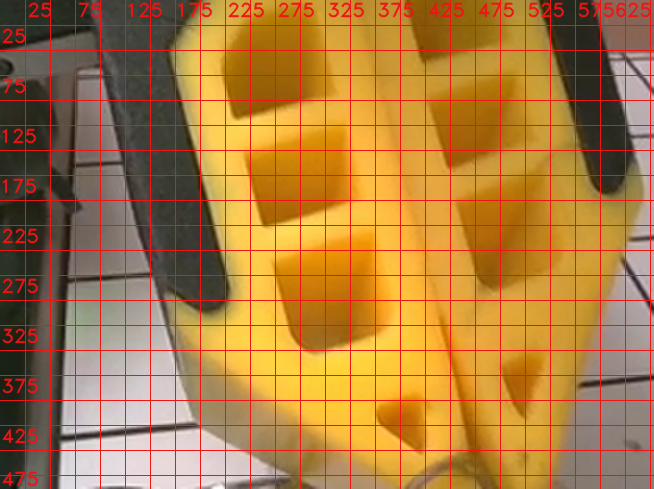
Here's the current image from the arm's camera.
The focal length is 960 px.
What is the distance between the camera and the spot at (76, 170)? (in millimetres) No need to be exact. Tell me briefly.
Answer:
Roughly 559 mm.
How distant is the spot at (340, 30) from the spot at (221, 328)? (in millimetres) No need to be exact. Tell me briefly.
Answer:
Roughly 31 mm in a straight line.
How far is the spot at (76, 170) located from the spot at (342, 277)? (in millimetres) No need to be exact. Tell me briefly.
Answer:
About 487 mm, straight-line.
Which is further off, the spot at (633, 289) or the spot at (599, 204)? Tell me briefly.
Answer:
the spot at (633, 289)
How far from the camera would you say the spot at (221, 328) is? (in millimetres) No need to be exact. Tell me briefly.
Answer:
It's about 90 mm away.
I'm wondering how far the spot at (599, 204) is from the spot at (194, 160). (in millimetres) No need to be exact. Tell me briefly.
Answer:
Looks like 41 mm.
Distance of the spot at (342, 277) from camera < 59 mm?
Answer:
no
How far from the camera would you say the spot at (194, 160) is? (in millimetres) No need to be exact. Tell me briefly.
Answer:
91 mm.
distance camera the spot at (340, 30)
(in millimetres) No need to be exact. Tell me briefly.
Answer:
Depth: 94 mm.
